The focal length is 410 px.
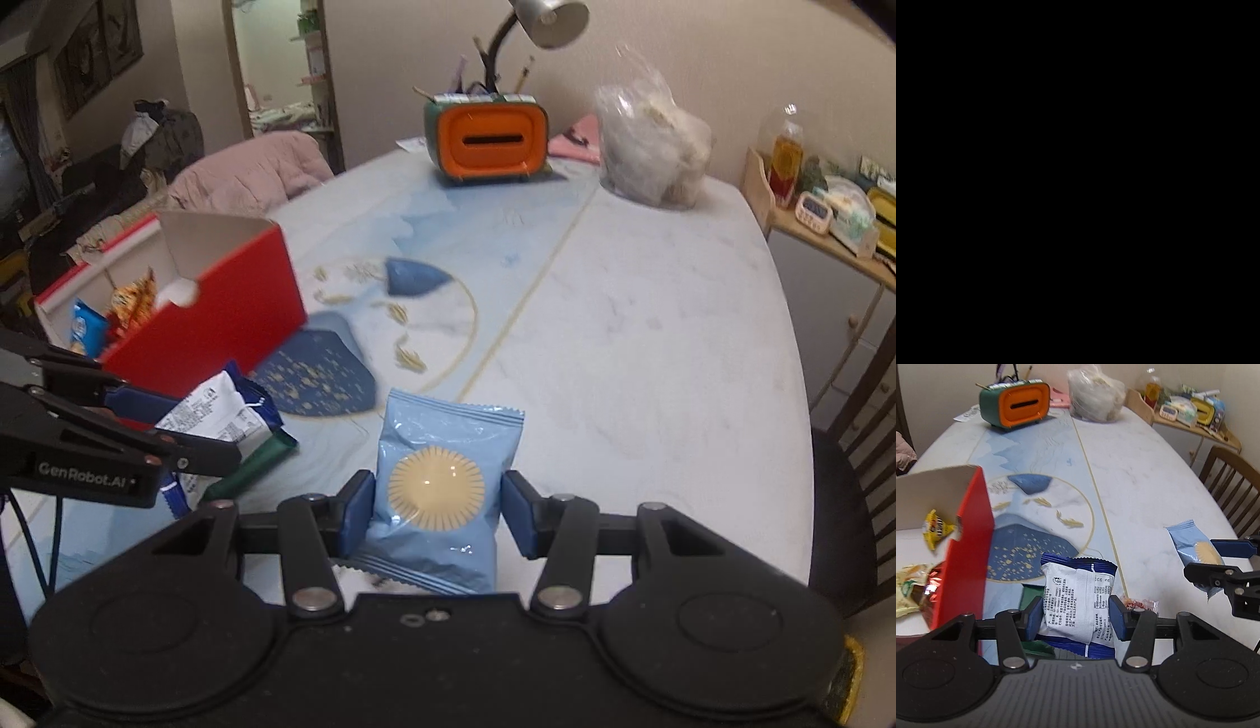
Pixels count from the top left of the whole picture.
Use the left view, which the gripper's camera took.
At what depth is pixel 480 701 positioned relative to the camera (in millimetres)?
38

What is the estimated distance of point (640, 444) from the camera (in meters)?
0.27

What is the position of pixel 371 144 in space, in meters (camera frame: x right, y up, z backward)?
(-0.227, 0.788, -1.214)

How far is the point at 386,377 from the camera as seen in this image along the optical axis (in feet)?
1.10

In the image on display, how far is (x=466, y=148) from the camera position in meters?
0.58

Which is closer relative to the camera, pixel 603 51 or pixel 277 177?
pixel 603 51

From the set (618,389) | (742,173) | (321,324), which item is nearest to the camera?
(618,389)

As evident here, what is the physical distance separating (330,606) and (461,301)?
370 millimetres

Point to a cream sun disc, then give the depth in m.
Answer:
(440, 493), 0.136 m

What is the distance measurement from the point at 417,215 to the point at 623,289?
30.2cm

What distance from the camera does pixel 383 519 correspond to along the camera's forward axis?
130 mm

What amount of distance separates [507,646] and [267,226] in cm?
37.3

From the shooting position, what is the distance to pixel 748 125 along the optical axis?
0.62 m

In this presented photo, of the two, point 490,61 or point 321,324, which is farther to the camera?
point 490,61

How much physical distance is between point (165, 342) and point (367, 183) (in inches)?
20.85

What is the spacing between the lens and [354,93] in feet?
3.61

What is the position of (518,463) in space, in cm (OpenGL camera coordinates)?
(5.3, -5.5, -27.2)

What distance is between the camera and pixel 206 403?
0.20 m
